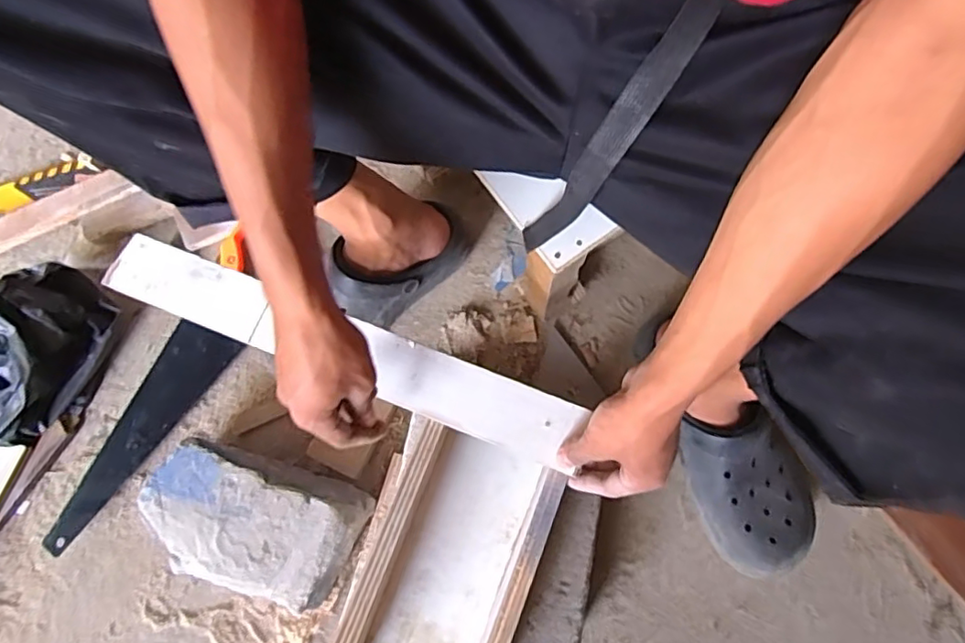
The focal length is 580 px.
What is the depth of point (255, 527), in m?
0.573
